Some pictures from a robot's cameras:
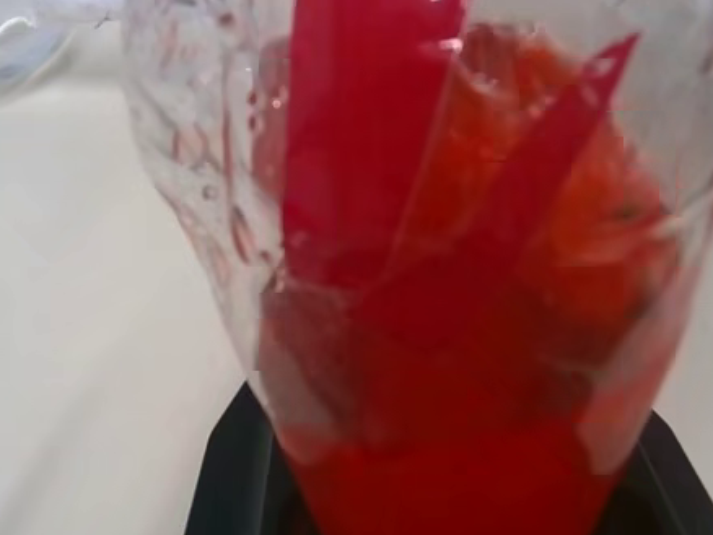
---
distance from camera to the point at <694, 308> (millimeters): 159
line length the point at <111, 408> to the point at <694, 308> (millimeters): 150
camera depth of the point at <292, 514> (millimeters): 60
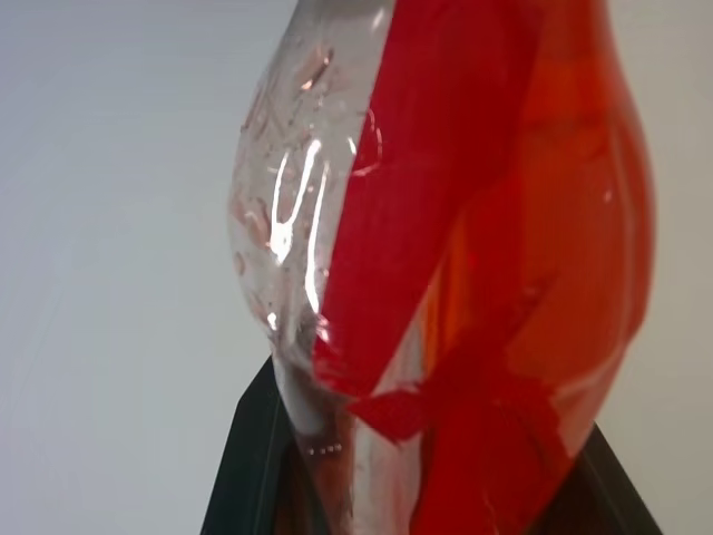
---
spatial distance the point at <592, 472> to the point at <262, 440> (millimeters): 49
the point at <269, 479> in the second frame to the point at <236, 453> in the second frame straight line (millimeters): 9
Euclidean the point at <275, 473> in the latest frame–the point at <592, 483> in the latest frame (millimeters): 46
